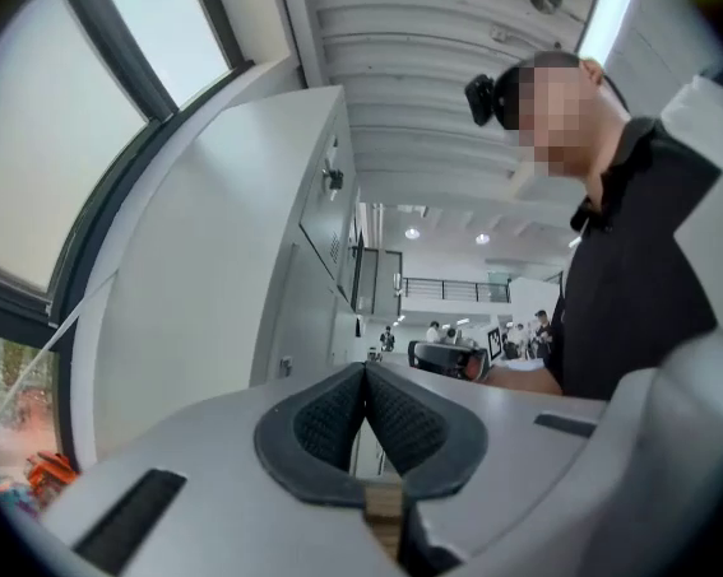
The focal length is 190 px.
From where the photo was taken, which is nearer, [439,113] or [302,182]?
[302,182]

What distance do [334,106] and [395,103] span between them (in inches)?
51.74

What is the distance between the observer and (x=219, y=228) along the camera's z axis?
0.723 ft

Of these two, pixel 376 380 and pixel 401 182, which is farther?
pixel 401 182

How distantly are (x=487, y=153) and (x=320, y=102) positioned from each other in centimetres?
182.2

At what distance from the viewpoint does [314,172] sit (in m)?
0.275

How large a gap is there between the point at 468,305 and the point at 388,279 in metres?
6.912

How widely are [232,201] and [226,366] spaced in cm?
22.1

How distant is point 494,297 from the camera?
6.582 metres

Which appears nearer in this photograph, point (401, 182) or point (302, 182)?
point (302, 182)

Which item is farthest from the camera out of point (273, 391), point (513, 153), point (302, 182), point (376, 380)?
point (513, 153)

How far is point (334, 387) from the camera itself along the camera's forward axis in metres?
0.085

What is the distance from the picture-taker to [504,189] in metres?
1.582

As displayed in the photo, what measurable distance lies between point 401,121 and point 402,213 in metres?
4.586

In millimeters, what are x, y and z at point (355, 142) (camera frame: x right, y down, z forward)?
(-64, -1354, 1496)

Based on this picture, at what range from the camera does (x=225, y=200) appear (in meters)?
0.235

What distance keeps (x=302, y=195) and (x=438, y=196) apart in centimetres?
185.8

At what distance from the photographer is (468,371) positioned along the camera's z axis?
0.926ft

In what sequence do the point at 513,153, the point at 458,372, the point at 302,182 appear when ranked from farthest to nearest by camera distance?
the point at 513,153
the point at 458,372
the point at 302,182

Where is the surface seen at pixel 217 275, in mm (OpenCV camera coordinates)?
(-172, -13, 200)

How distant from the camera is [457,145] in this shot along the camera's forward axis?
4.442 feet

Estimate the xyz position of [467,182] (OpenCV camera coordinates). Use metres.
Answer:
(1.086, -1.072, 1.647)

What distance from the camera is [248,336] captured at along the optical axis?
177 millimetres
